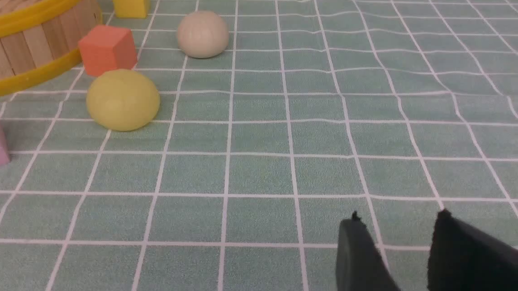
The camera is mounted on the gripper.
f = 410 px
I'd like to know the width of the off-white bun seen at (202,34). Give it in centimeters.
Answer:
5.1 cm
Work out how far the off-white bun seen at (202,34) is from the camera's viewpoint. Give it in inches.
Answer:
15.6 in
